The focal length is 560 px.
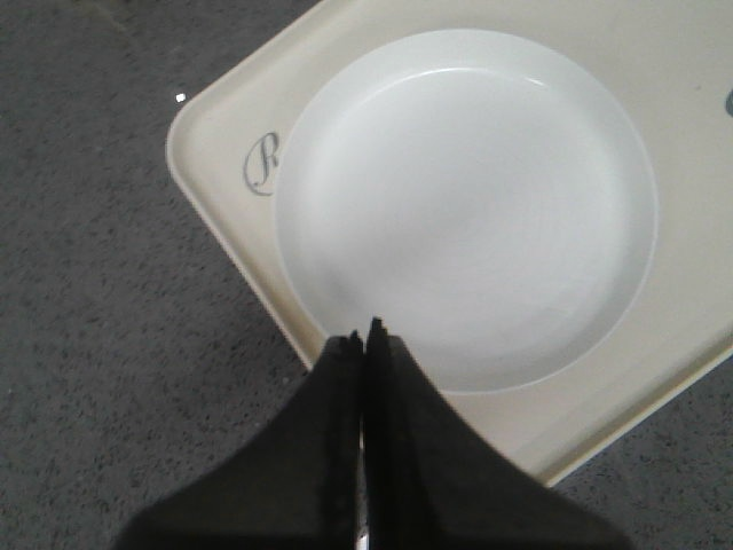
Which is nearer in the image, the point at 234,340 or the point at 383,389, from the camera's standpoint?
the point at 383,389

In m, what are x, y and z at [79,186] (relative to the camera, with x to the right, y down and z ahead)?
(-0.169, -0.037, 0.332)

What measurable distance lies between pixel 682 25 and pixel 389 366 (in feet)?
0.94

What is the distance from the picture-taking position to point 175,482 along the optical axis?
0.945 feet

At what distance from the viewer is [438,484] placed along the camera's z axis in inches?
2.64

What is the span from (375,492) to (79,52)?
352 mm

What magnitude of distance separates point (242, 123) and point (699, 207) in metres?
0.24

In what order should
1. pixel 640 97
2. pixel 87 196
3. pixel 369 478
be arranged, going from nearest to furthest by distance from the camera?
pixel 369 478
pixel 640 97
pixel 87 196

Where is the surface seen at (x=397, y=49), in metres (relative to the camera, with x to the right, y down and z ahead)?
(0.016, -0.105, 0.297)

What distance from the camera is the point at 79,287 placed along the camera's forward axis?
31.8 cm

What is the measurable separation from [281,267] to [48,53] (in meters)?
0.21

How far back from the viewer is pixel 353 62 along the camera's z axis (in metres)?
0.30

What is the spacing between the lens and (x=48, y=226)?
1.079 feet

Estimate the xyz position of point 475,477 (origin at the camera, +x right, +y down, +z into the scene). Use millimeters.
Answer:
(13, 28, 69)

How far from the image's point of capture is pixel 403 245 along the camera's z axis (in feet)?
0.96

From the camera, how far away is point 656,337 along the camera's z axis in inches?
10.61

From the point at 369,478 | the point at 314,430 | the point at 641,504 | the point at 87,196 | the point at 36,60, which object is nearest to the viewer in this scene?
the point at 314,430

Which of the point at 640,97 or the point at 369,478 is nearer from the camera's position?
the point at 369,478

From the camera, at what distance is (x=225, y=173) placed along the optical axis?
1.040 ft

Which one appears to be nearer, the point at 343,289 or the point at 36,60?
the point at 343,289

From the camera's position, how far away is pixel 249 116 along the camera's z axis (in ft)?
1.05

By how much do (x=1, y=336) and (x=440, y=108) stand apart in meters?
0.28

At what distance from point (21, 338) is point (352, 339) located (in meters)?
0.27
